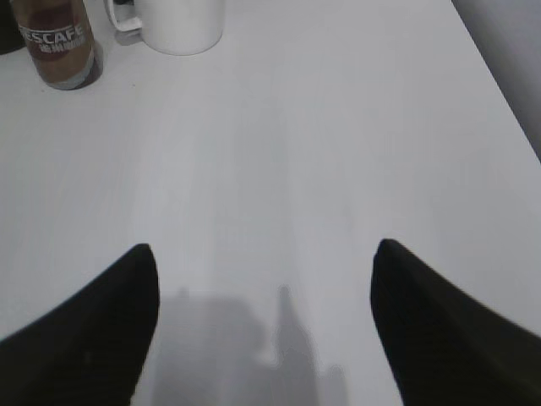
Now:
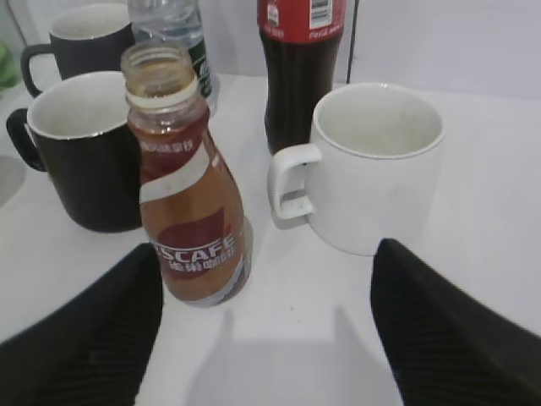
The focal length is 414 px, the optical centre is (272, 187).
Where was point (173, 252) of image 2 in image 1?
[41, 35]
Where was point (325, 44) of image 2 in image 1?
out of view
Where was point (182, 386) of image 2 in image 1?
[64, 127]
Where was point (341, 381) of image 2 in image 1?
[167, 114]
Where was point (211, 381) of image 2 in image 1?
[83, 123]
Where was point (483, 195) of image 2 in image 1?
[260, 19]
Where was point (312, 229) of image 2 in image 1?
[146, 44]
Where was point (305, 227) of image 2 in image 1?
[141, 44]
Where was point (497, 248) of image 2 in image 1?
[265, 45]
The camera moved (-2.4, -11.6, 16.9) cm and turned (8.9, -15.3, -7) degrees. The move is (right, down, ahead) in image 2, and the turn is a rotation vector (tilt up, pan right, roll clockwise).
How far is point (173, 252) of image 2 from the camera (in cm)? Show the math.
Match in image 1: (41, 35)
Lens distortion: small
With the camera's turn undone = (41, 35) rotated by (-8.9, 15.3, 7) degrees = (190, 98)
Parallax in y = 98 - 252 = -154 px
Pixels from centre = 98 - 187 = -89 px
Depth = (focal length * move down - pixels from centre * move ahead) / parallax = (414 * (-11.6) - (-89) * 16.9) / (-154) = (-4802.4 - (-1504.1)) / (-154) = -3298.3 / (-154) = 21.4 cm
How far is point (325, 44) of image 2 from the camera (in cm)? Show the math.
Match in image 1: out of view, so can't triangulate
Depth by eye ≈ 27.7 cm
